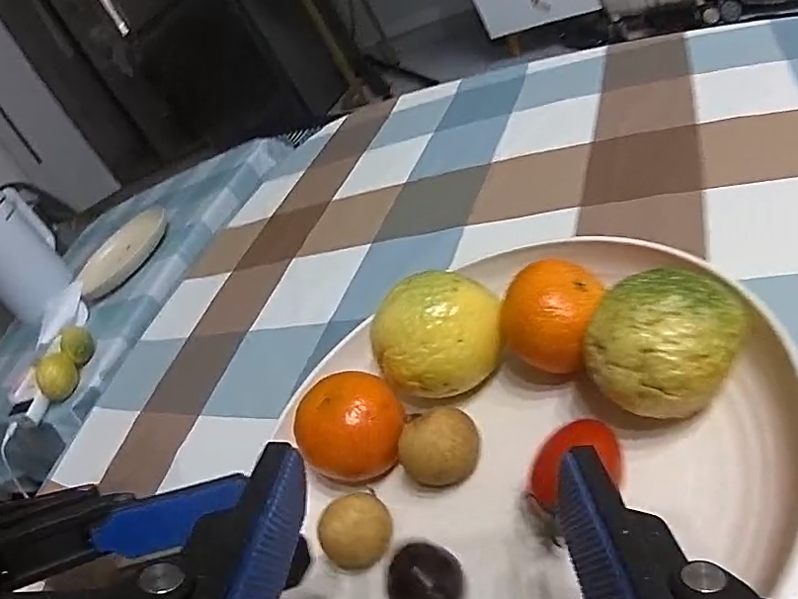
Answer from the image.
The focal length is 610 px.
From the camera's view, which side of the tan round fruit seen at 438,448 faces away from the wrinkled yellow-green fruit seen at 668,331, right or left, so a sideways reach there won't hit the wrinkled yellow-green fruit seen at 668,331? -> Left
If the tan round fruit seen at 438,448 and the wrinkled yellow-green fruit seen at 668,331 were packed into a tray keeping their left-to-right order from the photo, which end would the tan round fruit seen at 438,448 go in, right or left? -> Left
Picture a shutter sliding up over the image from the bottom. Which gets covered first: the tan round fruit seen at 438,448 or the wrinkled yellow-green fruit seen at 668,331? -> The tan round fruit
